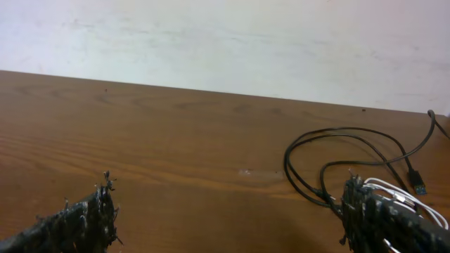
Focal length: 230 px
the dark USB plug horizontal side vs hand	right
the dark USB plug approach depth from the fingertips	216 millimeters
